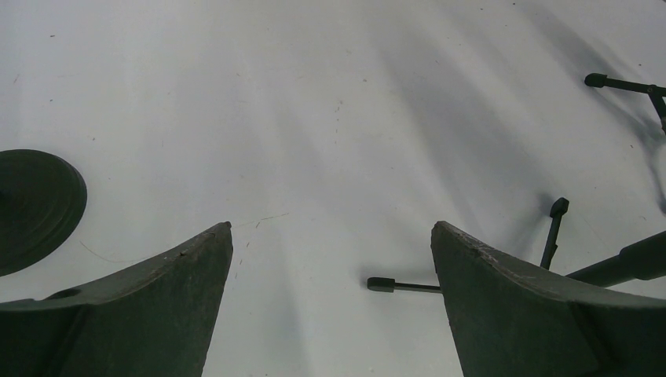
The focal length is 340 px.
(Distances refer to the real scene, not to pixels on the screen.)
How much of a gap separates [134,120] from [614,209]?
489 millimetres

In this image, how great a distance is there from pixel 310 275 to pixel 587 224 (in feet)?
0.893

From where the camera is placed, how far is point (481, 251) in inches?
4.14

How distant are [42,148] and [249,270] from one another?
0.226 m

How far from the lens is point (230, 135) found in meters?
0.335

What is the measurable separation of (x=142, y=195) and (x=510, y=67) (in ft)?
1.481

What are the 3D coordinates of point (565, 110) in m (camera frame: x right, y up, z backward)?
(0.278, 0.095, -0.406)

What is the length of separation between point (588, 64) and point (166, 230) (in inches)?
22.00

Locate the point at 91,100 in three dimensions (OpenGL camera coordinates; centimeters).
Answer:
(-24.7, 9.0, -33.9)

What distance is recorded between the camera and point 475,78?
1.370 ft

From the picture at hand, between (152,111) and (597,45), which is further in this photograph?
(597,45)

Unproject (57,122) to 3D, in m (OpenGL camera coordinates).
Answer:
(-0.267, 0.063, -0.321)

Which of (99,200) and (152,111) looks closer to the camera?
(99,200)

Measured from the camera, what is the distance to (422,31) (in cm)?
45.7

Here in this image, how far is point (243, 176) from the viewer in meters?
0.312

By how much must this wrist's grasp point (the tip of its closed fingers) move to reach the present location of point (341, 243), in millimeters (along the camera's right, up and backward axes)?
(7, -27, -140)

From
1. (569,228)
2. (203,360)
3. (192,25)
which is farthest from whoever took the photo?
(192,25)

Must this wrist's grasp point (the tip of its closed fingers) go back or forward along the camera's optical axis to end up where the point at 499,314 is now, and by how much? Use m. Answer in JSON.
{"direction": "back", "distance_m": 0.060}

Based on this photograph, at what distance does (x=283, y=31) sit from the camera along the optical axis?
1.396ft

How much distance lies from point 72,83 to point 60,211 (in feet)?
0.531

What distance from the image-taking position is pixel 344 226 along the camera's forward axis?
29.7 centimetres

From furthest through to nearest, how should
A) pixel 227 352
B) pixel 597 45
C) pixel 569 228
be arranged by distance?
pixel 597 45, pixel 569 228, pixel 227 352

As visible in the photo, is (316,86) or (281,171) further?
(316,86)

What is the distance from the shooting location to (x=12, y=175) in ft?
0.896

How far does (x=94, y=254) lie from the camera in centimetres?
26.2

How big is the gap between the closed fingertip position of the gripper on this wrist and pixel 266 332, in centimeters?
14.0

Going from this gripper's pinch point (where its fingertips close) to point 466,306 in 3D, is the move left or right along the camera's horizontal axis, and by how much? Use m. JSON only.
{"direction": "right", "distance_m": 0.045}
